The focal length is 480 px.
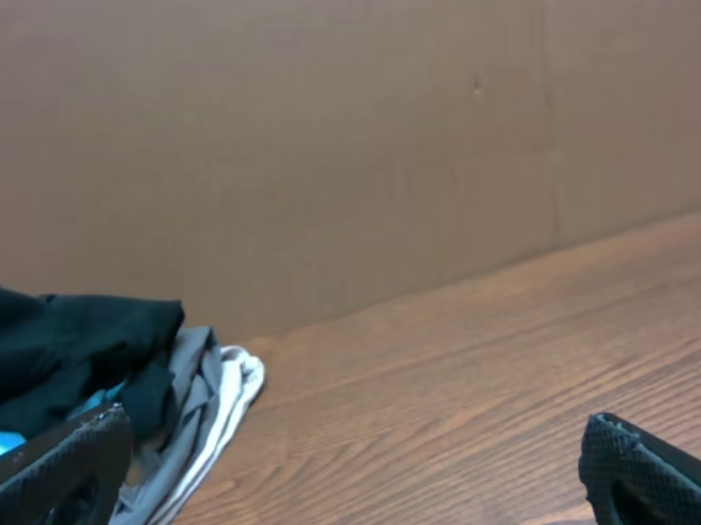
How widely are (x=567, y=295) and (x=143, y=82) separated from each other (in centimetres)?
53.4

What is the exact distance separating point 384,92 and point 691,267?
417 millimetres

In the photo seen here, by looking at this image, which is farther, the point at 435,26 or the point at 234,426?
the point at 435,26

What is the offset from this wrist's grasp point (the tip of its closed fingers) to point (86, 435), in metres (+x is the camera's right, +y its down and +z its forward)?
(-0.046, -0.004, -0.013)

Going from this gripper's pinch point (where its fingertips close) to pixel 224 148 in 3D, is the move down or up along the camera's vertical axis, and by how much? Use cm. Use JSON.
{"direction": "up", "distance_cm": 16.5}

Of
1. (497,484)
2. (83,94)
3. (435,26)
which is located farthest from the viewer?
(435,26)

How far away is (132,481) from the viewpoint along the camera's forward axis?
1.173 feet

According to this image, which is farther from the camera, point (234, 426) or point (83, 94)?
point (83, 94)

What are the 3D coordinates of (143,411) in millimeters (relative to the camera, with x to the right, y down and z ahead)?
(-157, 114, 362)

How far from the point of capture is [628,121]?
633 millimetres

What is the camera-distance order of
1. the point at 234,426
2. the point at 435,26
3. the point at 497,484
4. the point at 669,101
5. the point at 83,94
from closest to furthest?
1. the point at 497,484
2. the point at 234,426
3. the point at 83,94
4. the point at 435,26
5. the point at 669,101

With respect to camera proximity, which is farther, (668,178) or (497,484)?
(668,178)

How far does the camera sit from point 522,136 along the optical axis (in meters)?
0.612

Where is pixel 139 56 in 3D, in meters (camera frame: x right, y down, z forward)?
(-0.221, -0.216, 0.498)

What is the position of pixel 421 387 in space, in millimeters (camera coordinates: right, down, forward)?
(70, 123, 466)

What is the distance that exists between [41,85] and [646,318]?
0.668 m

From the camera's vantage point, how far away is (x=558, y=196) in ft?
2.137

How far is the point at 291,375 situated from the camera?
0.543 meters

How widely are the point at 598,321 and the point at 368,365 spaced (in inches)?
9.77

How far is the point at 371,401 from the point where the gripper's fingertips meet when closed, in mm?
382

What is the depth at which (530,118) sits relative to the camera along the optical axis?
60.5 cm

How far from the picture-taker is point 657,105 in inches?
24.94

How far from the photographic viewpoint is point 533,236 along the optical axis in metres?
0.665

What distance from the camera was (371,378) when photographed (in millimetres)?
499

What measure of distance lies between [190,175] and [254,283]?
156mm

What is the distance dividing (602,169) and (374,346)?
1.331 feet

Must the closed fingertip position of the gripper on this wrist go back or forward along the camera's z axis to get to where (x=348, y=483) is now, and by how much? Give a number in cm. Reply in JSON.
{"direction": "forward", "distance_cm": 28.0}
